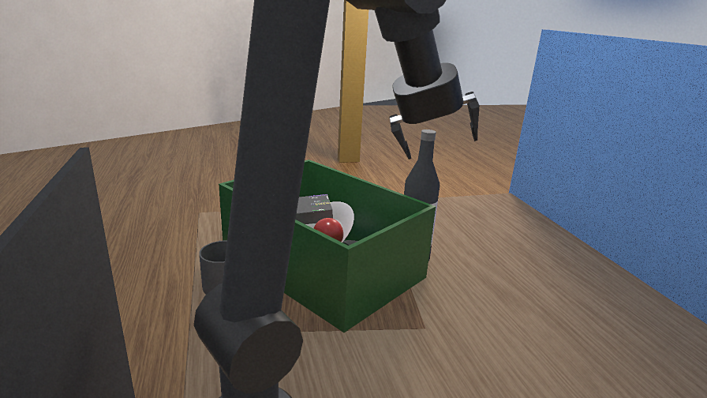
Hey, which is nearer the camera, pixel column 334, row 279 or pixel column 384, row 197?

pixel column 334, row 279

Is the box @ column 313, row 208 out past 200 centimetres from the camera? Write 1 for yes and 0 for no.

0

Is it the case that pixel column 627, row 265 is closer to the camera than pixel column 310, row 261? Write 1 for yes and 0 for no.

0

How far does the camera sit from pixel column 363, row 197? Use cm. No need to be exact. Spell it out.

one hundred four centimetres

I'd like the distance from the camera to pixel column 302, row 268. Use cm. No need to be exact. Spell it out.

eighty-four centimetres

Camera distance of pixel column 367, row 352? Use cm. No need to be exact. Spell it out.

seventy-six centimetres

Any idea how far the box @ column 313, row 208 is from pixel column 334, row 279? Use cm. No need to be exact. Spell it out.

twenty centimetres

